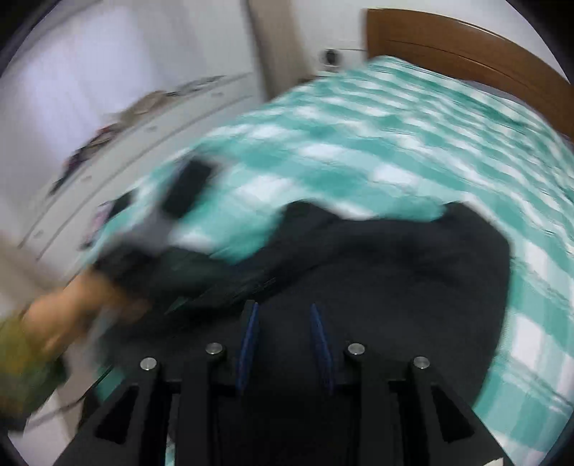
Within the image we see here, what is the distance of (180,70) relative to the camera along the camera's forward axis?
1414 mm

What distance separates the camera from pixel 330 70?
4.718 feet

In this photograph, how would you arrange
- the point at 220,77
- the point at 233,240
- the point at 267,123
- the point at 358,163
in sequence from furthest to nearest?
the point at 220,77, the point at 267,123, the point at 358,163, the point at 233,240

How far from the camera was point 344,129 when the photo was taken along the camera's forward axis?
1.670ft

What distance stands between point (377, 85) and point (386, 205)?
3.050 ft

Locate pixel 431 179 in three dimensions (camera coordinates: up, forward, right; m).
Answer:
(0.138, 0.364, 0.308)

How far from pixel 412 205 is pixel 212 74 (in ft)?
7.051

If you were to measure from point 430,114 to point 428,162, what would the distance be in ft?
1.389

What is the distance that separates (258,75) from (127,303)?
2276 mm

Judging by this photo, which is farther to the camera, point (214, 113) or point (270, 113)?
point (214, 113)

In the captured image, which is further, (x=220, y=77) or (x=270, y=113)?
(x=220, y=77)

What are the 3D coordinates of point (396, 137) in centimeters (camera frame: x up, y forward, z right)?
(28.8, 47.6, 30.4)

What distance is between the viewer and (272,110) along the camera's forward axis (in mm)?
634

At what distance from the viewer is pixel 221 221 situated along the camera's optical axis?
13.01 inches

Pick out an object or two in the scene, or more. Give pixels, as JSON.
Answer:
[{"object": "jacket", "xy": [394, 269]}]

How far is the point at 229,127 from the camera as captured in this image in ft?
1.849

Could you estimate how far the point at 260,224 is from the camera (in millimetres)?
318

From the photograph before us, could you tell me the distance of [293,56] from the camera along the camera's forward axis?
1546 mm
